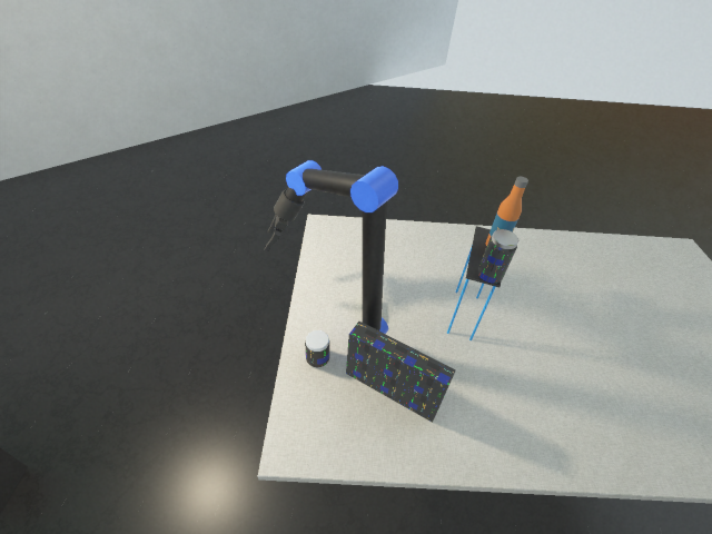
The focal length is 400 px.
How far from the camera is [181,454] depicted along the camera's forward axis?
5.520 feet

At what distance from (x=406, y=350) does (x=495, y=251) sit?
341 millimetres

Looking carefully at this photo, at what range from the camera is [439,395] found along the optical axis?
3.272ft

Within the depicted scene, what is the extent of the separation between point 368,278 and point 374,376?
301 millimetres

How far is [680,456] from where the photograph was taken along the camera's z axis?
3.508 feet

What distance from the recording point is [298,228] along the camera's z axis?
9.154 feet

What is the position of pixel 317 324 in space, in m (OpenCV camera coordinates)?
(-0.127, 0.190, 1.313)

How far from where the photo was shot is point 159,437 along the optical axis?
1.726 metres

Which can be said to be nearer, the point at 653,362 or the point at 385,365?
the point at 385,365

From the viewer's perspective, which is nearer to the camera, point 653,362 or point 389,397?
point 389,397

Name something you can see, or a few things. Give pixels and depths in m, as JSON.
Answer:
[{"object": "box", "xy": [397, 371], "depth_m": 1.031}, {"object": "bottle", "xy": [510, 208], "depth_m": 1.083}, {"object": "jar", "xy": [317, 348], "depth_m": 1.130}]

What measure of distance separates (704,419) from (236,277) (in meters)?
2.192

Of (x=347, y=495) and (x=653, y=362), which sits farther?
(x=347, y=495)

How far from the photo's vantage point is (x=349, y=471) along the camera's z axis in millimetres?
995

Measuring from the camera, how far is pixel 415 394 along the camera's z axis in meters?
1.054

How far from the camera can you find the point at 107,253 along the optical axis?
250.9 centimetres

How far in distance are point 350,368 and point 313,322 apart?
0.778 feet

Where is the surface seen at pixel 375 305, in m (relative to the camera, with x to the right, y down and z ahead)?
(0.052, 0.103, 1.062)
